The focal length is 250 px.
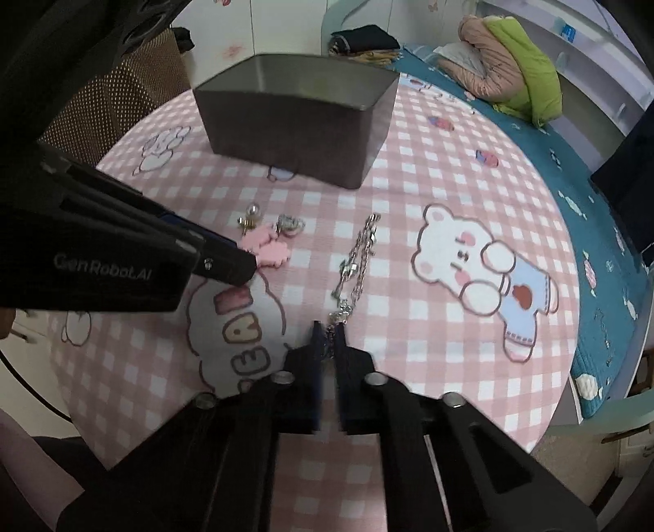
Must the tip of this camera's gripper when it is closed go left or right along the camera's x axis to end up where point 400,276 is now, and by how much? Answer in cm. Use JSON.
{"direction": "right", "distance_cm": 4.3}

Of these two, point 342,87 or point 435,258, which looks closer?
point 435,258

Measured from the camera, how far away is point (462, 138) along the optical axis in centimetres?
21.7

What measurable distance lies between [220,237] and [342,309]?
79mm

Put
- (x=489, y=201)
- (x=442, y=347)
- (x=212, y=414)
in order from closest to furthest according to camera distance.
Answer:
(x=212, y=414), (x=442, y=347), (x=489, y=201)

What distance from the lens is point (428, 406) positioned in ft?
0.22

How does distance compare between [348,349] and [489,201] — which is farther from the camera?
[489,201]

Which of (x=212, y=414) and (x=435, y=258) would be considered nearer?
(x=212, y=414)

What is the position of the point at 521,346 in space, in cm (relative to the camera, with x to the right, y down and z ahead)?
(12.8, 5.3, 12.3)

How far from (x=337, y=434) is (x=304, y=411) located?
0.190 ft

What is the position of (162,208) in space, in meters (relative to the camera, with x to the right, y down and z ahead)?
(-0.078, -0.027, 0.100)

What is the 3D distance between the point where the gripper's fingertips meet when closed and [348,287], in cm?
3.0

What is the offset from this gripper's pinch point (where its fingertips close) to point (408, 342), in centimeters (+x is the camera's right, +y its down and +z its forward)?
(4.4, 0.5, -0.1)

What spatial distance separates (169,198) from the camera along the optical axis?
0.17 metres

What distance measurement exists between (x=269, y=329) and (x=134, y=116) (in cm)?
67.4

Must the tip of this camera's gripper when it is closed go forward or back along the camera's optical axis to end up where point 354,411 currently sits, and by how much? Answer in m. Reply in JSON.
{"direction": "back", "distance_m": 0.062}

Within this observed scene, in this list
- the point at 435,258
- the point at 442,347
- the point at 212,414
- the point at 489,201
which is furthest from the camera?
the point at 489,201

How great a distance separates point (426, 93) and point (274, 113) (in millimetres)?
251

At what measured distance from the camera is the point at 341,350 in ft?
0.32

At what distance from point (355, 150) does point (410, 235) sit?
0.07 m

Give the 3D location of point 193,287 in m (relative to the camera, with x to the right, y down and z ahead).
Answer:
(-0.081, 0.013, 0.140)

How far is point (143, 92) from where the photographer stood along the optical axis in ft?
1.25

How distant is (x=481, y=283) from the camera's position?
0.14 meters

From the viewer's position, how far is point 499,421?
10.3 cm

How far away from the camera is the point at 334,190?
175 mm

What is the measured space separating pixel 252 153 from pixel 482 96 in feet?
4.16

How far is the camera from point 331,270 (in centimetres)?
14.7
